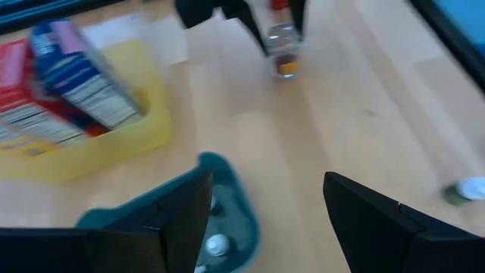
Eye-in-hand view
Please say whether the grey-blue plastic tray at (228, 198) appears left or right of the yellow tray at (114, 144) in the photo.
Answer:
right
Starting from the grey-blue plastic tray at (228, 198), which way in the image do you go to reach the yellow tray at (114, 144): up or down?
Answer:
up
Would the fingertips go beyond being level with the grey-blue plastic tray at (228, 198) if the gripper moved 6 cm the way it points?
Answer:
No.
